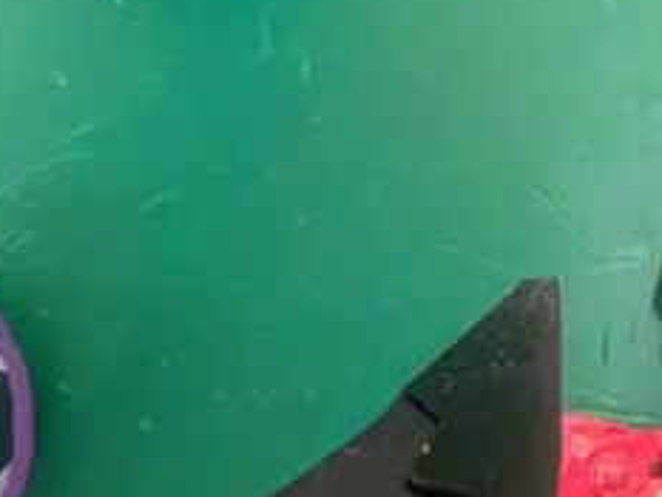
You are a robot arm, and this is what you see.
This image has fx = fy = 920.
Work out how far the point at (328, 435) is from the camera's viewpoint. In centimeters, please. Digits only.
30.8
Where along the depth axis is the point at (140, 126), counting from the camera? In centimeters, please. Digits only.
32.5
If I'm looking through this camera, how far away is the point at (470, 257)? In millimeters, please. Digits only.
307
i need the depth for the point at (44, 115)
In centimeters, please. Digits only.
33.0
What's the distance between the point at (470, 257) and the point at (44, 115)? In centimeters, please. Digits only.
14.8
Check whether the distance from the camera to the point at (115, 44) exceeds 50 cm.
Nope
